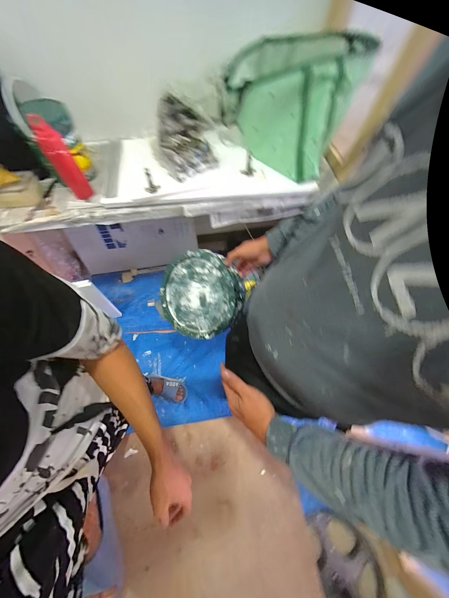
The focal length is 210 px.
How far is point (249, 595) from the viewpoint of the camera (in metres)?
0.505

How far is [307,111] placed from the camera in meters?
0.735

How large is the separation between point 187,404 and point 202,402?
0.296 ft

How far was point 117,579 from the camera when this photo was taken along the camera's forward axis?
0.490 m

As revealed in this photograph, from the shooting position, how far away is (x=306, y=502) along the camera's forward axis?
3.376ft

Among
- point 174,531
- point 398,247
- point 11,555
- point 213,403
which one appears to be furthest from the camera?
point 213,403

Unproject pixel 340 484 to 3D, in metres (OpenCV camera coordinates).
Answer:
(0.149, 0.239, 0.269)

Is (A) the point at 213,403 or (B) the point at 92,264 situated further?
(B) the point at 92,264

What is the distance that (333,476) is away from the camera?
0.906 feet

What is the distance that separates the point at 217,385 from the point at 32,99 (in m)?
1.472

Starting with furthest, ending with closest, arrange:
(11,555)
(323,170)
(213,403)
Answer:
(213,403) → (323,170) → (11,555)

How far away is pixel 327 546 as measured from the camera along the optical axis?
94.4 cm

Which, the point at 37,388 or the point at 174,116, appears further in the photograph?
the point at 174,116

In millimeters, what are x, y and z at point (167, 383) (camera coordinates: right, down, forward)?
(-339, 505, 1241)

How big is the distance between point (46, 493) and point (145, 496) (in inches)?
13.28

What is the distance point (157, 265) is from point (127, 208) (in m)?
0.891

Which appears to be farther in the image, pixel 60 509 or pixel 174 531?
pixel 174 531

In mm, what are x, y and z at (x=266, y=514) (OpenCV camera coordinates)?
(115, 590, 569)

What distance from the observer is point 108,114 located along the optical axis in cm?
91.5

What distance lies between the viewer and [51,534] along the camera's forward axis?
32.1 cm

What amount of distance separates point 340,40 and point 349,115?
0.219m

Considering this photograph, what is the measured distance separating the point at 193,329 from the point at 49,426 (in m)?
0.467

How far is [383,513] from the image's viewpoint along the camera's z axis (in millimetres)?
234
